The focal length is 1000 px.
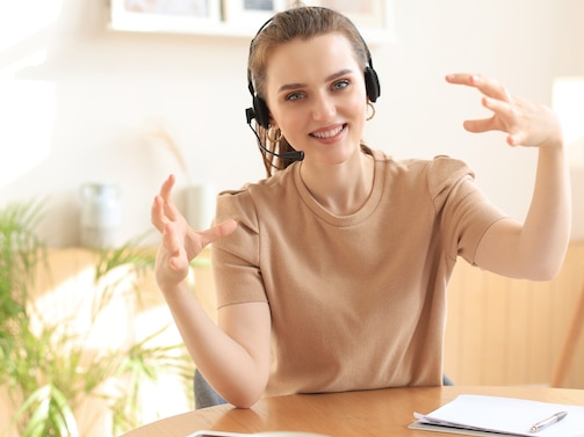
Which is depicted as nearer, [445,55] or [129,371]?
[129,371]

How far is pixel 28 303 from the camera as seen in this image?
11.0 ft

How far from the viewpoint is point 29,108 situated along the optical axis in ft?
11.4

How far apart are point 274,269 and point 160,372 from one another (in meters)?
1.71

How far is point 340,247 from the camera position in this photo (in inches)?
74.7

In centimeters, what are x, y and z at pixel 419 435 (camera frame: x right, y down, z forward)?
(18, 31, 142)

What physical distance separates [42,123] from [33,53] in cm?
24

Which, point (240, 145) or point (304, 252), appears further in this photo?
point (240, 145)

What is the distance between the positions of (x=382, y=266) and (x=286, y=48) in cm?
45

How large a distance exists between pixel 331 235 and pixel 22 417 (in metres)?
1.80

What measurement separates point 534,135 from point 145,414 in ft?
7.62

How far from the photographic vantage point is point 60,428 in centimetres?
314

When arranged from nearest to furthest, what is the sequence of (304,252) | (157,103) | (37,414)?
(304,252)
(37,414)
(157,103)

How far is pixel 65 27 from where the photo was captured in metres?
3.49

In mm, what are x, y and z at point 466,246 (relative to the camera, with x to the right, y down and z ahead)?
(325, 52, 1867)

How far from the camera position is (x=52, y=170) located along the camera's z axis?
349 centimetres

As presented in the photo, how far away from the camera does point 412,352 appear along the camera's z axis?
1.93 meters

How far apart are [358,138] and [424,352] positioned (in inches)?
16.9

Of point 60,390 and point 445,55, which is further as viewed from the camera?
point 445,55

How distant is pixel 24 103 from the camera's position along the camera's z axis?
346 centimetres

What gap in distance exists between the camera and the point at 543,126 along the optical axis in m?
1.50

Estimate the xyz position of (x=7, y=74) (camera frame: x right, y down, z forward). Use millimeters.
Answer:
(-971, -492, 3428)

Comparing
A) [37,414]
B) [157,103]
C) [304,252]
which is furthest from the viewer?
[157,103]
